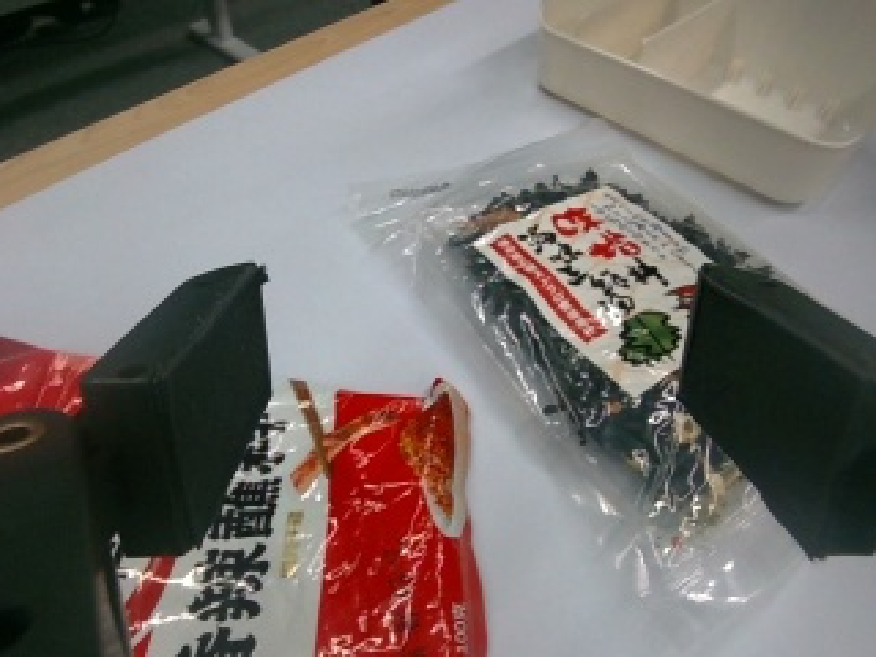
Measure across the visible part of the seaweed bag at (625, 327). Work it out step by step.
Physical size ≈ 26.4 cm
Opposite edges: (496, 156), (798, 556)
Size in pixels = √((798 − 496)² + (556 − 156)²) = 501 px
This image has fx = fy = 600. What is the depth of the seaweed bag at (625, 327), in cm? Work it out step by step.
Distance from the camera = focal length × physical size / size in pixels = 600 × 26.4 / 501 = 31.6 cm
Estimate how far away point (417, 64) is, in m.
0.473
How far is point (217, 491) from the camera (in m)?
0.083
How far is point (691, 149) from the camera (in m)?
0.391
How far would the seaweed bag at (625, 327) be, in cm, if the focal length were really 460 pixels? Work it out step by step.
Distance from the camera = focal length × physical size / size in pixels = 460 × 26.4 / 501 = 24.2 cm
